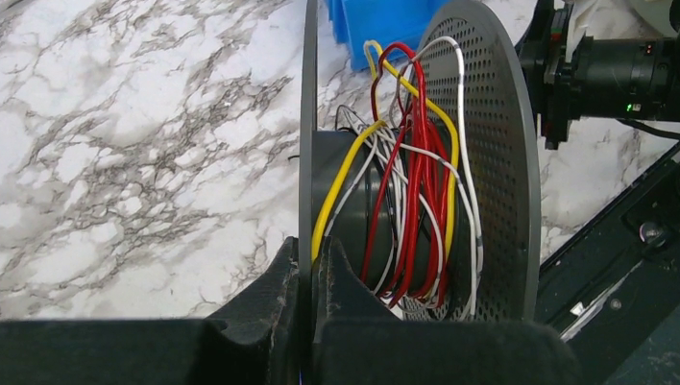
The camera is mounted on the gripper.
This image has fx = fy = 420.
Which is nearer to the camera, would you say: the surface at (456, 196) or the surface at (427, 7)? the surface at (456, 196)
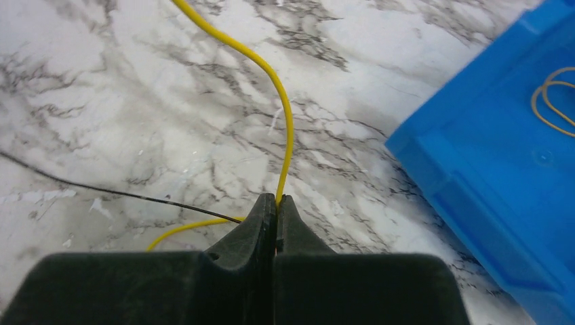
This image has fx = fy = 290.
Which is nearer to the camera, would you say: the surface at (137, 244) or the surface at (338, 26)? the surface at (137, 244)
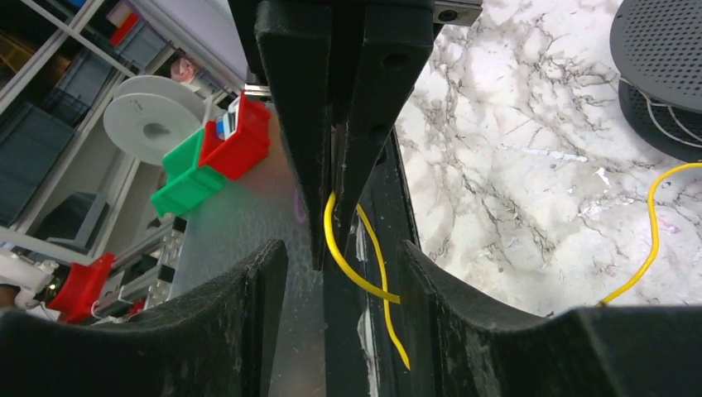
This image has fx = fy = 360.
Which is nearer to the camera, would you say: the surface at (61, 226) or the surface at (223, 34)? the surface at (223, 34)
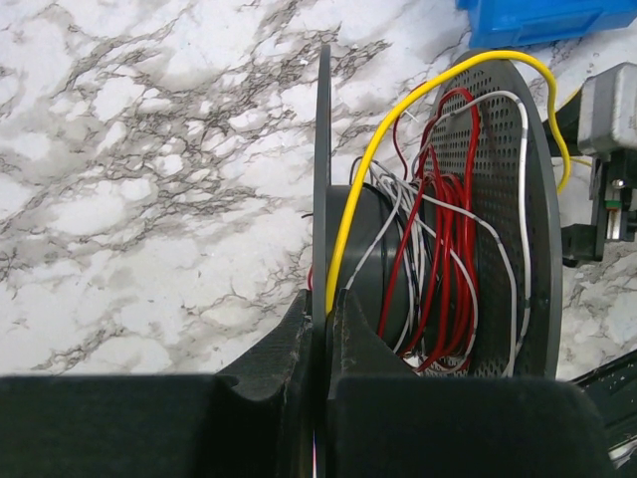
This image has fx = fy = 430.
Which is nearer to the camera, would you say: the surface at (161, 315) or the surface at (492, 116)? the surface at (492, 116)
